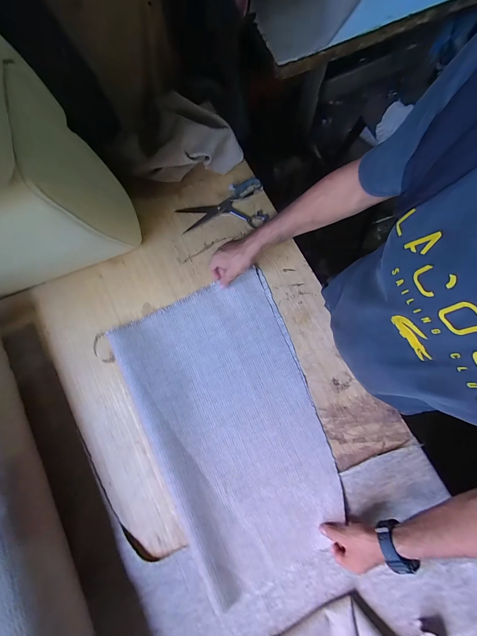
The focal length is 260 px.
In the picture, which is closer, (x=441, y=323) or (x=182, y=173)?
(x=441, y=323)

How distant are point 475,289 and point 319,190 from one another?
308mm

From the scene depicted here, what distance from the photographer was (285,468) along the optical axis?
1.886 ft

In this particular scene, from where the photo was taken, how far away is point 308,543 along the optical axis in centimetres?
54.0

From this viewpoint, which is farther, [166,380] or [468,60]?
[166,380]

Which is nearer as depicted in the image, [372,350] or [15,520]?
[372,350]

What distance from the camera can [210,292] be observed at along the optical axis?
2.132 feet

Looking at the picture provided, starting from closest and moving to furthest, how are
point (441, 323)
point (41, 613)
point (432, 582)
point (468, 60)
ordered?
point (468, 60) → point (441, 323) → point (41, 613) → point (432, 582)

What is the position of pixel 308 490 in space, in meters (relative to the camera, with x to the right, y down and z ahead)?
(0.153, 0.374, 0.562)

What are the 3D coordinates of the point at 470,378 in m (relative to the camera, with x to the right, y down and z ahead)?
(0.223, 0.058, 0.249)

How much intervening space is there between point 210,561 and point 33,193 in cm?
72.1

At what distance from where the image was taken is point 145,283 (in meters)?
0.67

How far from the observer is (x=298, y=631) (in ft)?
1.67

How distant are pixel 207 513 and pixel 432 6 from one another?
1.54 metres

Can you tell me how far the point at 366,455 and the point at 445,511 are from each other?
0.561 ft

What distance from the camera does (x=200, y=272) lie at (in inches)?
26.23

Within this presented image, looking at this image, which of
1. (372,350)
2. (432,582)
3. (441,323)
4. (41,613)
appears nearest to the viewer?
(441,323)

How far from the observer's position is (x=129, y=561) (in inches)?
21.93

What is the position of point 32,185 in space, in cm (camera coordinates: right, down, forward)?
(-23.1, -14.8, 29.0)

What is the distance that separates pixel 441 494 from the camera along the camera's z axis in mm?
543

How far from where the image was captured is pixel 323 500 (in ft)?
1.82

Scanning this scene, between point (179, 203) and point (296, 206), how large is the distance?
37.4cm

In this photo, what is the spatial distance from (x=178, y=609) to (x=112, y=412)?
1.388 ft
